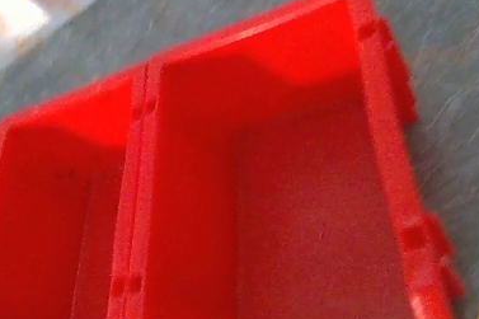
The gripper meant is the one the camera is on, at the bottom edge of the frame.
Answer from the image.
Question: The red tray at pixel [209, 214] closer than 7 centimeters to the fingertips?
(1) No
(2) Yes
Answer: (1) No

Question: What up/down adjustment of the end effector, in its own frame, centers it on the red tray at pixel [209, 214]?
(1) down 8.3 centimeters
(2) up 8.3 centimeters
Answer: (1) down 8.3 centimeters

